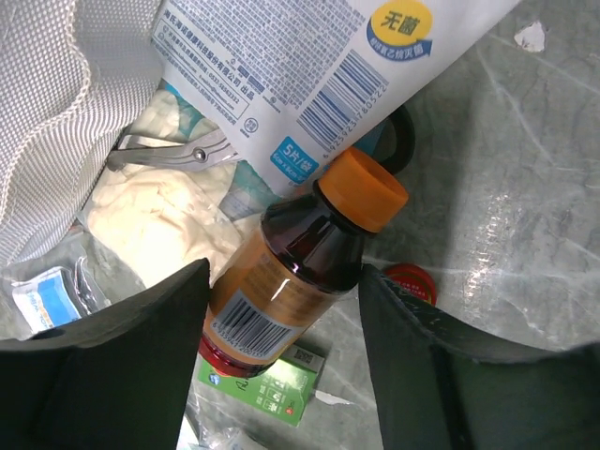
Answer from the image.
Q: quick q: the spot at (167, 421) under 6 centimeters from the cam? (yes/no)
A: no
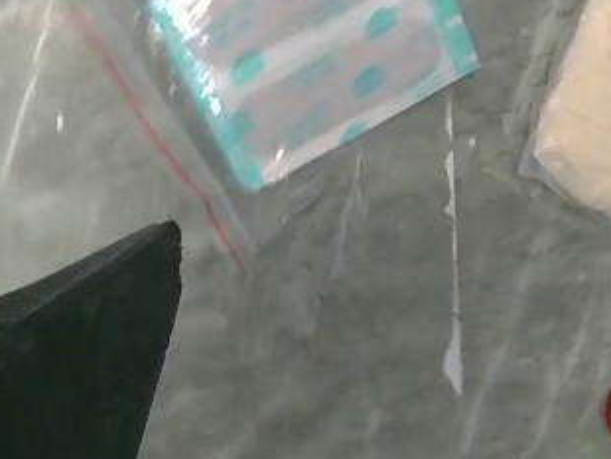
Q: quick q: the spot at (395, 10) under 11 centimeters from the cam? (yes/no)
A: no
